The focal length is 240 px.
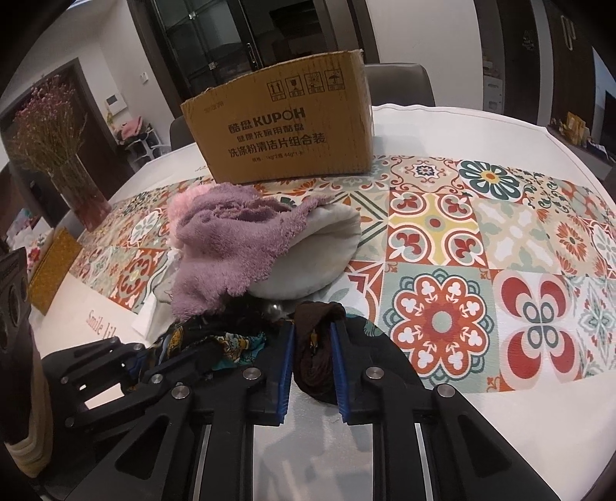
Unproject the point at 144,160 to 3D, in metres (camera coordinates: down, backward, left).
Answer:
(-0.925, -1.555, 1.477)

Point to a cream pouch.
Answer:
(320, 254)

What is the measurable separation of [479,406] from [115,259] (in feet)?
1.69

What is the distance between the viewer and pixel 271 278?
0.15 meters

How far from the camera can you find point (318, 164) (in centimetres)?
27.0

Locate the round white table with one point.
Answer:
[539, 424]

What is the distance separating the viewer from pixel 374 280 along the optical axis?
178 millimetres

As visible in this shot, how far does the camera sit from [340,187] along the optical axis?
0.27 m

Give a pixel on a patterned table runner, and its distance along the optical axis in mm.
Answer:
[443, 239], 185 mm

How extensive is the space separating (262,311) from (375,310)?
0.260 ft

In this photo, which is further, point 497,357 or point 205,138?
point 205,138

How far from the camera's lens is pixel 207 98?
0.21 meters

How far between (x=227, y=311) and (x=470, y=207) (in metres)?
0.24

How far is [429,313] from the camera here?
14.9 centimetres

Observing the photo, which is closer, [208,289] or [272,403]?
[272,403]

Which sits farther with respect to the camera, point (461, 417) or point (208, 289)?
point (208, 289)

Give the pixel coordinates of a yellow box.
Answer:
[50, 270]

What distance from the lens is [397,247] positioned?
0.628 feet

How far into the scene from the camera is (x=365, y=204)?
0.24m

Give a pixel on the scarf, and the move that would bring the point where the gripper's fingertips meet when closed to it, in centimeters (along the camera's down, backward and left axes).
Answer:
(216, 343), offset (1.0, 0.0, 5.8)

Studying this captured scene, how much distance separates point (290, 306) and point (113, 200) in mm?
875

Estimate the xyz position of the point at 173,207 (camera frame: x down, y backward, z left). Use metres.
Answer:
(-0.057, -0.201, 0.136)
